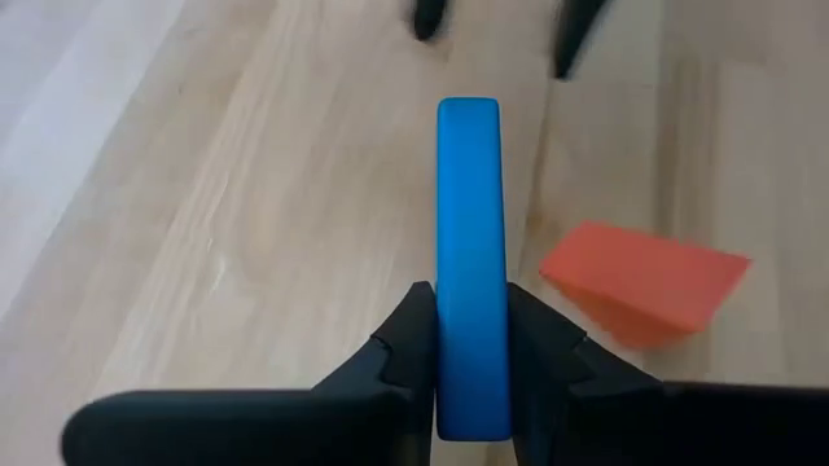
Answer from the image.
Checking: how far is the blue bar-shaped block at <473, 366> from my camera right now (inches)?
Maybe 3.2 inches.

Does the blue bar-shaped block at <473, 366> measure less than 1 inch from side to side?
yes

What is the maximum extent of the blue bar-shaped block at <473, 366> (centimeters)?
7.3 centimeters end to end.

